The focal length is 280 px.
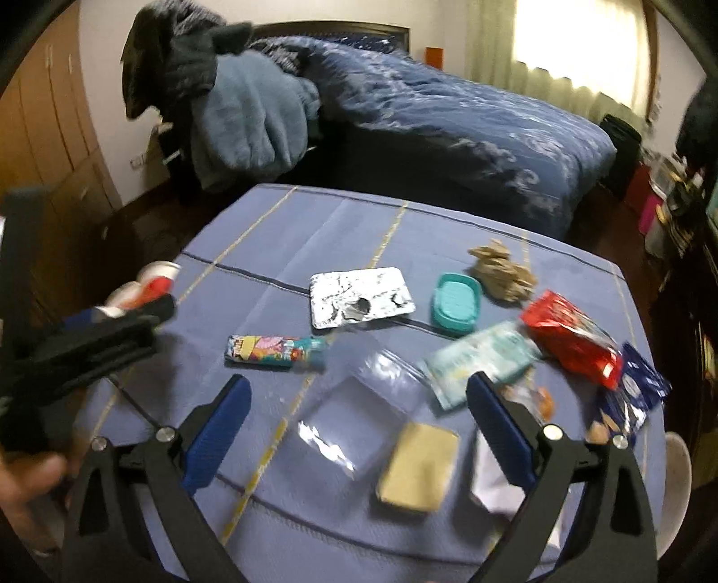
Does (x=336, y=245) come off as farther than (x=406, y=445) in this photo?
Yes

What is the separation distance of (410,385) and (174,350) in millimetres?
197

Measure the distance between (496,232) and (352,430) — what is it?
0.272m

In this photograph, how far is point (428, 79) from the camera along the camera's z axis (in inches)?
25.72

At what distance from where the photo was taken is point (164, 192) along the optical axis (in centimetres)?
152.7

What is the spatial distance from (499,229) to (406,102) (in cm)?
46.8

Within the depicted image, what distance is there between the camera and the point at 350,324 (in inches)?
8.48

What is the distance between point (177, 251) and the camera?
108.8 cm

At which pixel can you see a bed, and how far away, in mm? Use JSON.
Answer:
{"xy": [471, 120], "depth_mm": 451}

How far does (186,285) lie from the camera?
0.805ft

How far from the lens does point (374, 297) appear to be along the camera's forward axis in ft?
0.734

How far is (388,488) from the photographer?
11.8cm

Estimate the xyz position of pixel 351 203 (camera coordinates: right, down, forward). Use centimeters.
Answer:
(-1.2, -11.9, 33.4)

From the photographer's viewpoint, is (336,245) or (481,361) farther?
(336,245)

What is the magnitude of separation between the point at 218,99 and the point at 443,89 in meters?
0.648

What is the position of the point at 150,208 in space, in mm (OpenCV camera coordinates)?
(-1446, -614, 1413)

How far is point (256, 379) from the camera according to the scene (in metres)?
0.184

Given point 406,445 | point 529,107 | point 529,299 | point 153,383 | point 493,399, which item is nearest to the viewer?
point 493,399
